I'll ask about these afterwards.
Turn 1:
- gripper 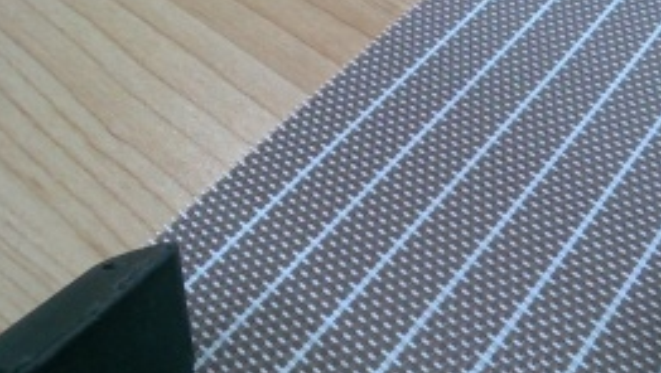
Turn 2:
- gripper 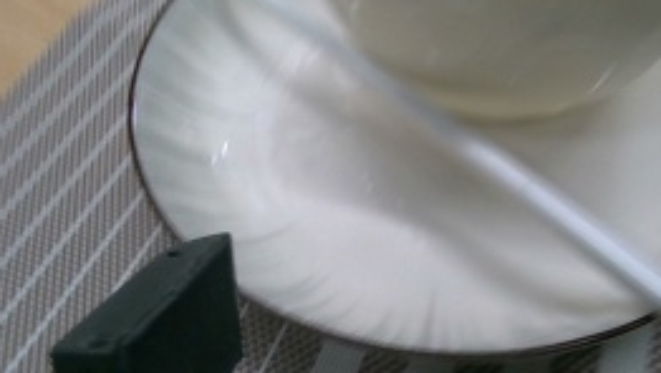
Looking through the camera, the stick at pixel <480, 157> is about 6.4 inches away.
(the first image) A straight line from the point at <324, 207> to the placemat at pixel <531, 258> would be 1.6 inches long.
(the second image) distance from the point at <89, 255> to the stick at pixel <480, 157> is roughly 4.7 inches
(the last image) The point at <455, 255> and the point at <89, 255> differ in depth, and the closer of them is the point at <455, 255>.
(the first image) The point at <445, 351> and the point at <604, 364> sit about 1.1 inches from each other.
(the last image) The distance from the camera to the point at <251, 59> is 7.6 inches.
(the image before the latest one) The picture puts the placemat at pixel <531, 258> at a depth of 3.9 inches.
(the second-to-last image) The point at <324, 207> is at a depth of 4.3 inches.
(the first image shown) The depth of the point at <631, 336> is 3.5 inches.
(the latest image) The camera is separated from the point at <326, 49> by 7.7 inches.
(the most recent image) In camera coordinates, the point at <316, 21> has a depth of 8.1 inches.
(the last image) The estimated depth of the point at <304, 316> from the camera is 4.6 inches.
